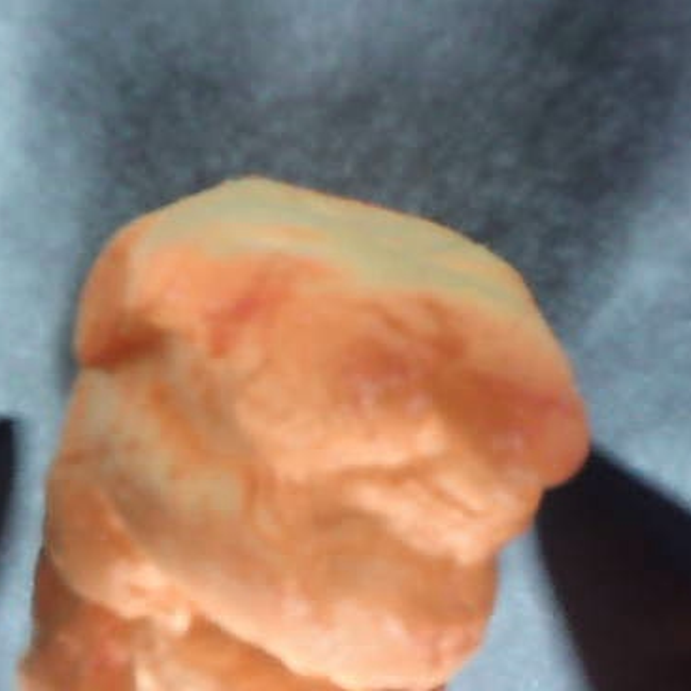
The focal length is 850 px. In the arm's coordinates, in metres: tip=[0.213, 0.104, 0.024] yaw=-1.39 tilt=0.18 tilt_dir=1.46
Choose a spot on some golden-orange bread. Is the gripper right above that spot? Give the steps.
Golden-orange bread: pixel (323, 412)
Going straight down, the gripper lands at: (273, 439)
Offset right in the picture ≈ 0.011 m
Offset up in the picture ≈ 0.026 m
Picture right, in the arm's axes = (cos(yaw), sin(yaw)) = (cos(-1.39), sin(-1.39)) = (0.180, -0.984)
Picture up, in the arm's axes = (-sin(yaw), cos(yaw)) = (0.984, 0.180)
Move = offset right × picture right + offset up × picture up = 0.011 × (0.180, -0.984) + 0.026 × (0.984, 0.180) = (0.028, -0.006) m
Goal = tip + move = (0.213, 0.104) + (0.028, -0.006) = (0.241, 0.098) m
Length of the move = √(0.028² + (-0.006)²) = 0.029 m
Lined up (within 0.02 m)? 0.029 ≥ 0.02, so no
